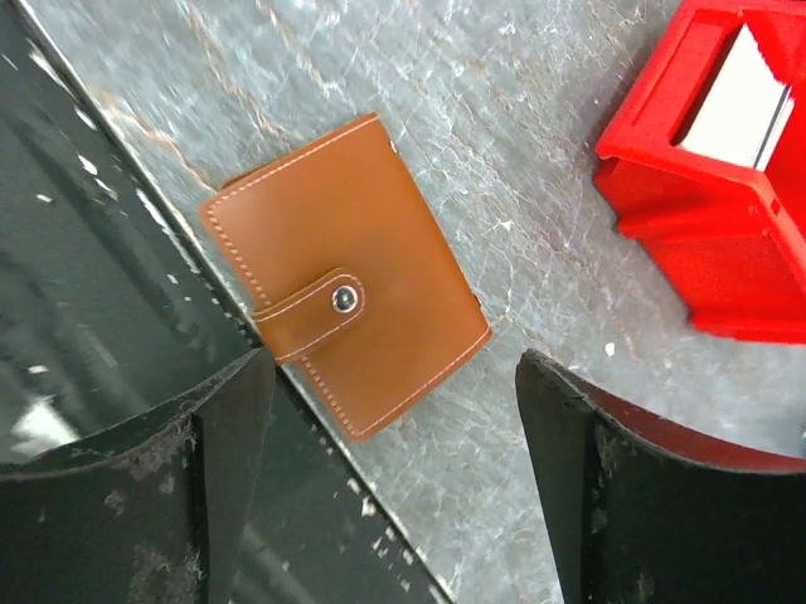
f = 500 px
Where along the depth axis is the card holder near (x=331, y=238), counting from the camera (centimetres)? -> 17.8 cm
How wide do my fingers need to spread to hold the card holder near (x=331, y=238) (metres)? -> 0.081 m
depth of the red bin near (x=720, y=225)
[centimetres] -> 22.7 cm
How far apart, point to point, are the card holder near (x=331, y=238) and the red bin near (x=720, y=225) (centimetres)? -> 18.1 cm
